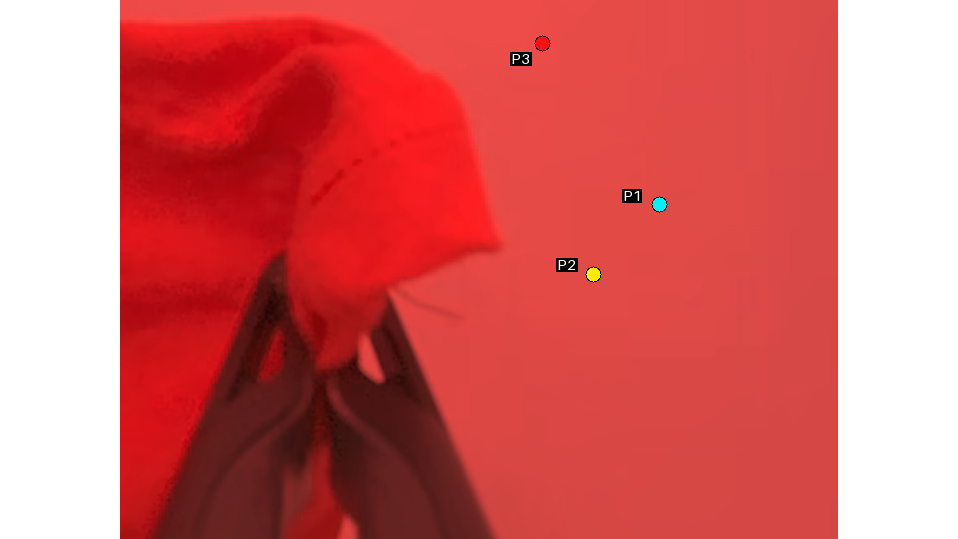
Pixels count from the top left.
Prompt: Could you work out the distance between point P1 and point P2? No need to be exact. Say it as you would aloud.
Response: Three centimetres.

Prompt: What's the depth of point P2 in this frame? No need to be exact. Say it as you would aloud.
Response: Twenty-nine centimetres.

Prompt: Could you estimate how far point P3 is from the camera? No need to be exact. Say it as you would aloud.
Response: Twenty-six centimetres.

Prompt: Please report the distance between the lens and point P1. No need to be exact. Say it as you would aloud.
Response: Twenty-eight centimetres.

